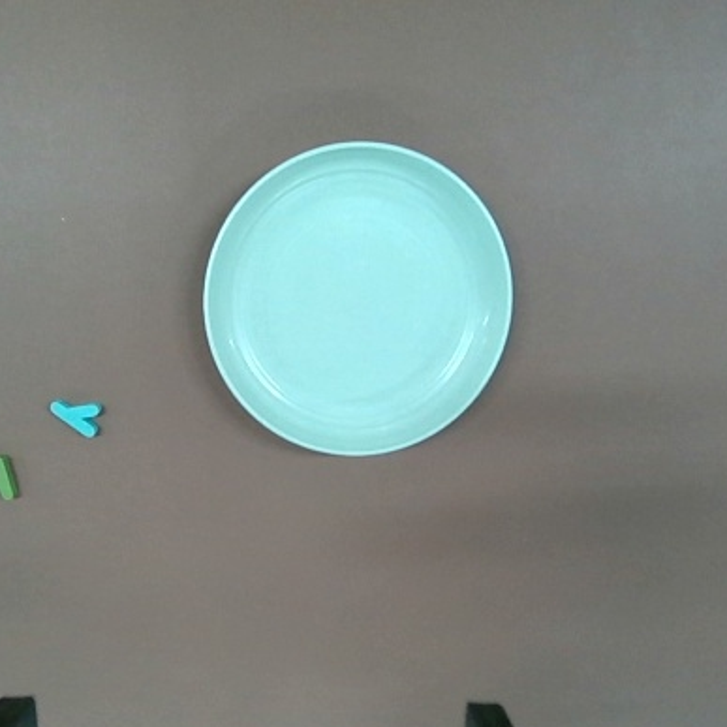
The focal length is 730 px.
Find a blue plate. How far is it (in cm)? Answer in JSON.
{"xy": [361, 286], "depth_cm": 48.3}
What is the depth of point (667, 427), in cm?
52.0
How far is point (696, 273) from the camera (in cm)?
49.2
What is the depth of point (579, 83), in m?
0.458
